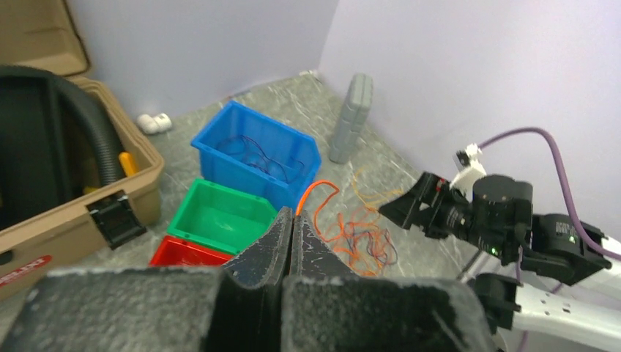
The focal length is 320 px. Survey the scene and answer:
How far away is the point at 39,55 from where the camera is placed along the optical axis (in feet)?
1.636

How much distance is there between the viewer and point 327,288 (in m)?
0.033

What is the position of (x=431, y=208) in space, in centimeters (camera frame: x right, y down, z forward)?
(19.5, 4.9, 50.4)

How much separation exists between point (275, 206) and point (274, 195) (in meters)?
0.030

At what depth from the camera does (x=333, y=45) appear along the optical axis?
0.944 m

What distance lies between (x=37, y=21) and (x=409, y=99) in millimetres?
765

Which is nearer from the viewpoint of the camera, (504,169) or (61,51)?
(61,51)

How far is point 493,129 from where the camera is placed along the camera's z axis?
2.341 feet

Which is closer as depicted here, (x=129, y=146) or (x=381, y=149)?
(x=129, y=146)

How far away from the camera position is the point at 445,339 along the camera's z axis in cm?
3.0

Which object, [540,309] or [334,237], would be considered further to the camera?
[334,237]

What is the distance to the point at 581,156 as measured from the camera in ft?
2.011

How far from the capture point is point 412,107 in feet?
2.761

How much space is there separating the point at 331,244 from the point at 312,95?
48.2 cm

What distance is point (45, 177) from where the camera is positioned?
478mm

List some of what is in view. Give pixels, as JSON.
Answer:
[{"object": "single orange cable", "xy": [323, 182]}]

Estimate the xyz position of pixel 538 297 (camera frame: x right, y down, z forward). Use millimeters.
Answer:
(370, 193, 505)

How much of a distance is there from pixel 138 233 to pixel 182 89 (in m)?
0.419
